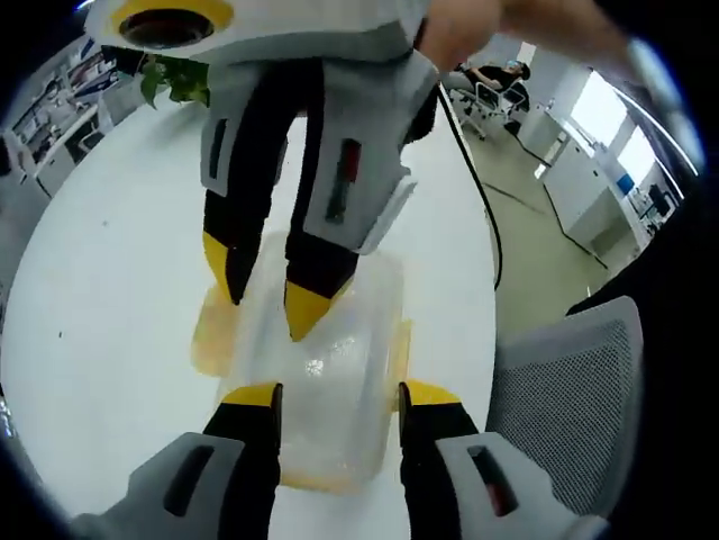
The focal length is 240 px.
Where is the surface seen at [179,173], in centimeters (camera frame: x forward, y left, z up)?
(29.3, 28.6, 16.3)

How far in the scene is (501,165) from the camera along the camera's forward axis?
1891 mm

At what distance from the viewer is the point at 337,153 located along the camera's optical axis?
62 mm

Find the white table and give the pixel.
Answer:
[112,294]

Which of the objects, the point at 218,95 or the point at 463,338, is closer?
the point at 218,95

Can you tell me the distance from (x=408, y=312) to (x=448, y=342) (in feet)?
0.177

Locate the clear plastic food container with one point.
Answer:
(331, 360)

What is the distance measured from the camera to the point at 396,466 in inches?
6.29

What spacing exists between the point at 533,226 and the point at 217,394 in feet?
7.212

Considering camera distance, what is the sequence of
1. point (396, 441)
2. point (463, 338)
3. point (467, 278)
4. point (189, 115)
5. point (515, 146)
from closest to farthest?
1. point (396, 441)
2. point (463, 338)
3. point (467, 278)
4. point (189, 115)
5. point (515, 146)

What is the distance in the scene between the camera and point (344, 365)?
0.662 feet

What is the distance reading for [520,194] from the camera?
5.647 ft

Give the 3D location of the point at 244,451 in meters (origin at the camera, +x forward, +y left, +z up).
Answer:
(0.048, 0.030, -0.050)

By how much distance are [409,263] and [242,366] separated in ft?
0.662

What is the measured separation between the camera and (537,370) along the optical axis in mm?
185

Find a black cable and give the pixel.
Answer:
(482, 191)

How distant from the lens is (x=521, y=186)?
5.899 feet

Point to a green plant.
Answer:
(174, 79)

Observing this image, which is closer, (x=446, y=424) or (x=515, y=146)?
(x=446, y=424)

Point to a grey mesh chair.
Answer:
[562, 394]

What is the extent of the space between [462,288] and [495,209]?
167.8 centimetres

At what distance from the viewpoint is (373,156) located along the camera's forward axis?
2.35 inches
